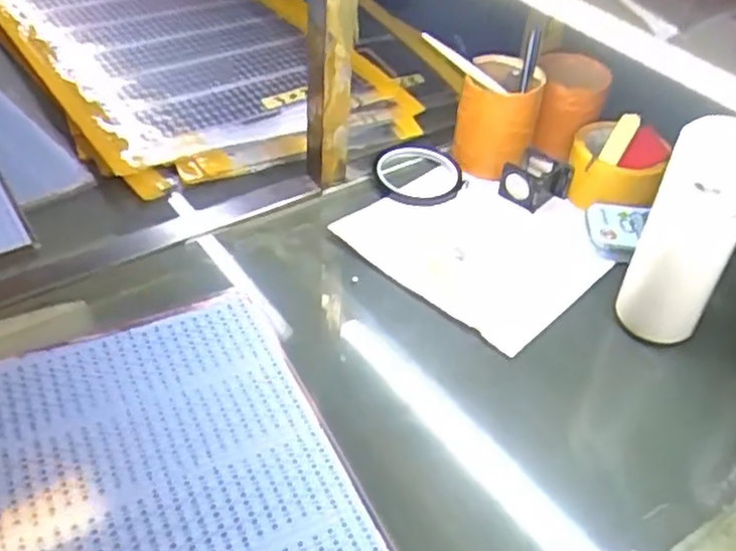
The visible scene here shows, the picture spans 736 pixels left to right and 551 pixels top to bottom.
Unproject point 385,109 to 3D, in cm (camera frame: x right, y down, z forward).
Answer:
(2.0, -19.4, 85.3)

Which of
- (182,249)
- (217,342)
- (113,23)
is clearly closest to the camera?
(217,342)

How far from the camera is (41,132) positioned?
0.772 metres

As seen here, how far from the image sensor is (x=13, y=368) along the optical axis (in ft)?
1.790

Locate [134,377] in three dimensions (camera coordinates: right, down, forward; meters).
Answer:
(-0.174, 0.076, 0.552)

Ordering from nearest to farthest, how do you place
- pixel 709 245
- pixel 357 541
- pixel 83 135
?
pixel 357 541, pixel 709 245, pixel 83 135

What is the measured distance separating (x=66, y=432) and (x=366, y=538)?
0.220 metres

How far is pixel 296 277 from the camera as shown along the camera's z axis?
71.3cm

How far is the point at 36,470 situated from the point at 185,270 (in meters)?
0.218

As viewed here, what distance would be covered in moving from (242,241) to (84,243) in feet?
0.463

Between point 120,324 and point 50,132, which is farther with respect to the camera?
point 50,132

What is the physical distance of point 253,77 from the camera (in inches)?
33.86

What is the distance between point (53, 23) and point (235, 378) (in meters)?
0.671

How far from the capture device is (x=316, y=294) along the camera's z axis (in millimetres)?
732

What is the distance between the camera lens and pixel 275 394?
1.800ft

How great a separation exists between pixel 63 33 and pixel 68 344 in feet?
1.750

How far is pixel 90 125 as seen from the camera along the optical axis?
764 mm

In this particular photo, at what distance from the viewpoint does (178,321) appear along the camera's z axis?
0.593 metres

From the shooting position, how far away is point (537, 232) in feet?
2.419

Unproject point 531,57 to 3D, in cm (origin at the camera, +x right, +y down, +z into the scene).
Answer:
(16.8, -22.5, 75.2)

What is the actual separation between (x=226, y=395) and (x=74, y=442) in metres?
0.107

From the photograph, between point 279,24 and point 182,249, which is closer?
point 182,249
